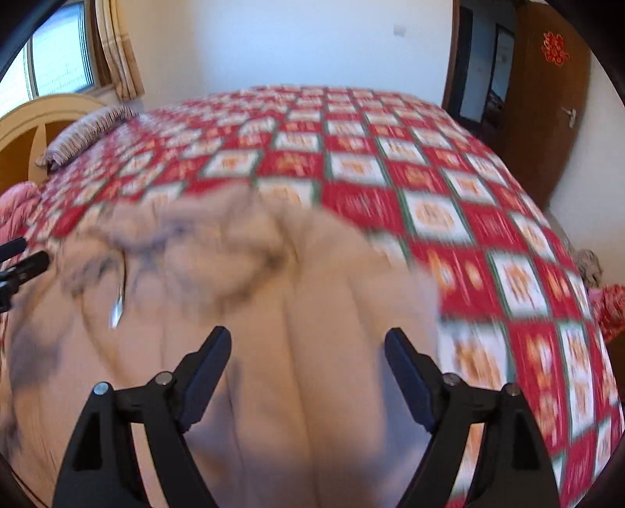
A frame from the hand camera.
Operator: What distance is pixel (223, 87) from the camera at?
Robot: 56.6 in
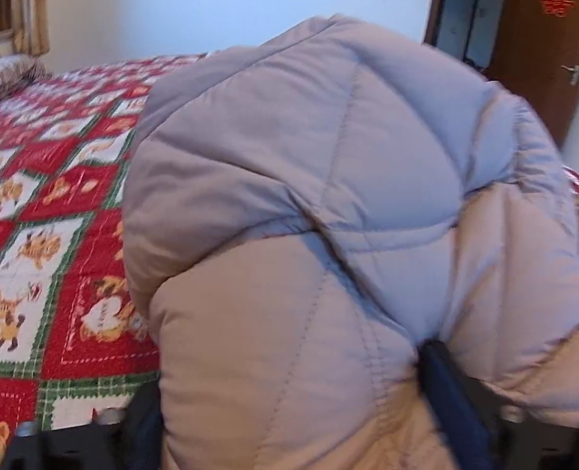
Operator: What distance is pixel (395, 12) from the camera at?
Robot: 67.6 in
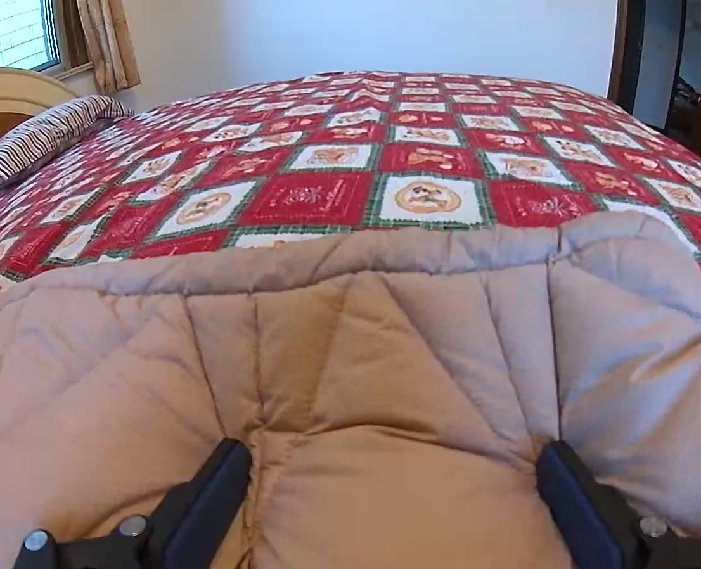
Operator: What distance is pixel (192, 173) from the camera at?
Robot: 16.6 in
